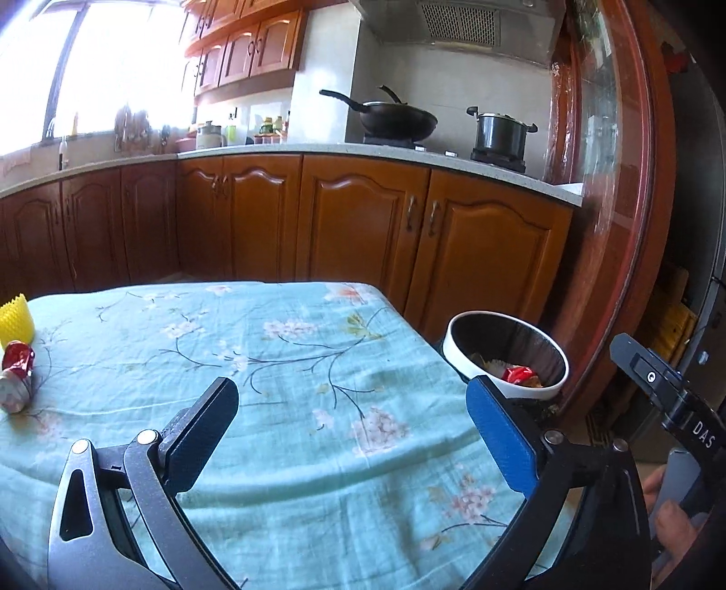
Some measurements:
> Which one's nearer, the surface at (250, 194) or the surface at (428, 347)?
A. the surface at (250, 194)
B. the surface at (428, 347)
B
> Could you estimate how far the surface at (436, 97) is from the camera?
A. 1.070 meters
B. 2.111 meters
A
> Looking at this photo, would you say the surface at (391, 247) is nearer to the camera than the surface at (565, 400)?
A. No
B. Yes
A
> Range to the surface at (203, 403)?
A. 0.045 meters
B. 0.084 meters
B
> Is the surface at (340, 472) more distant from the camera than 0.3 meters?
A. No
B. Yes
A
